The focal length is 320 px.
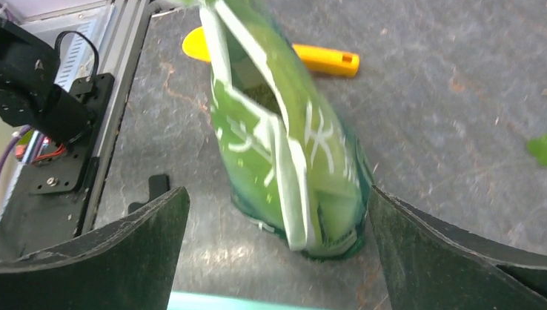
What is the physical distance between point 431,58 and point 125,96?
43.1 cm

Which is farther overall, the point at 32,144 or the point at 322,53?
the point at 32,144

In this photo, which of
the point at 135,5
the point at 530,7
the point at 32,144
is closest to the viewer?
the point at 530,7

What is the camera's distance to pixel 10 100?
0.35 meters

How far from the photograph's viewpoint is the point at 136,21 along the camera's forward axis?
1.878 feet

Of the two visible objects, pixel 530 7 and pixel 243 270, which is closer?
pixel 243 270

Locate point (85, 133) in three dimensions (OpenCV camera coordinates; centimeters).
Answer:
(-25.7, -2.9, 44.2)

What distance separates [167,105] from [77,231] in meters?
0.19

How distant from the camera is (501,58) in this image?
365 millimetres

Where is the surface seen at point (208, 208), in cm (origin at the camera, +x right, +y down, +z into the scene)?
(-7.2, 5.9, 35.8)

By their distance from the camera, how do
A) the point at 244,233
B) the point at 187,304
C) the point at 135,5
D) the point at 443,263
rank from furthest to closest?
the point at 135,5, the point at 244,233, the point at 187,304, the point at 443,263

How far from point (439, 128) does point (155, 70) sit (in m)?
0.41

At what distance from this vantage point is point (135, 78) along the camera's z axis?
498 millimetres

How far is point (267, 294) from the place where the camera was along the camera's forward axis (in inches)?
11.76

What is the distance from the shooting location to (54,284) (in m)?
0.06

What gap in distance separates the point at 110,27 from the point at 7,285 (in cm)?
63.4

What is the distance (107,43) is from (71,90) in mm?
113

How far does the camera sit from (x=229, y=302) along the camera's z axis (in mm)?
213

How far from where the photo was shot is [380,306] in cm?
27.2

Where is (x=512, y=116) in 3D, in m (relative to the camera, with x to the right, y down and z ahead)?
(0.252, -0.040, 0.327)

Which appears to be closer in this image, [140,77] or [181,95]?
[181,95]

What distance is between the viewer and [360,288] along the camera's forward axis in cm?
28.3

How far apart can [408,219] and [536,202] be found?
0.884 feet
